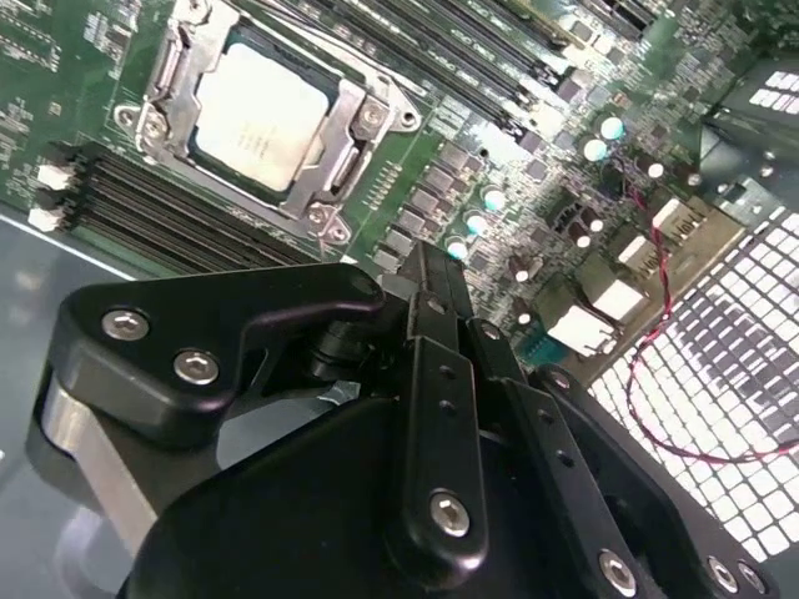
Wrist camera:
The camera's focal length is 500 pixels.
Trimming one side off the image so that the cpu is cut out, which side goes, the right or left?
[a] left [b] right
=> a
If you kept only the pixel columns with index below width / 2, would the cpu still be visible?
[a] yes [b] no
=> a
